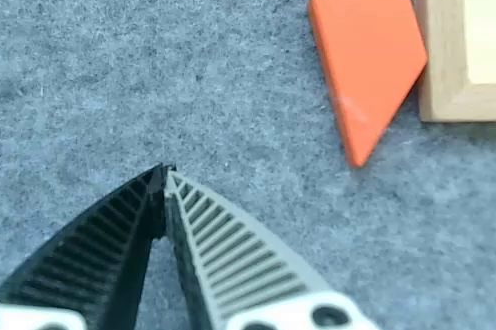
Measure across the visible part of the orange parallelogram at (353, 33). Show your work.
Physical size ≈ 2.6 cm
Endpoints: (317, 44), (416, 17)
Size in the image = √((416 - 317)² + (44 - 17)²) = 103 px
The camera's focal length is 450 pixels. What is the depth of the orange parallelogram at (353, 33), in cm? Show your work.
Distance from the camera = focal length · physical size / size in the image = 450 · 2.6 / 103 = 11.4 cm
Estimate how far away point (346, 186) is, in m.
0.125
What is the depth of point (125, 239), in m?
0.102
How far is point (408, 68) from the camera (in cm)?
11.8
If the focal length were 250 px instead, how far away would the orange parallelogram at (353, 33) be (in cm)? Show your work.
Distance from the camera = focal length · physical size / size in the image = 250 · 2.6 / 103 = 6.3 cm
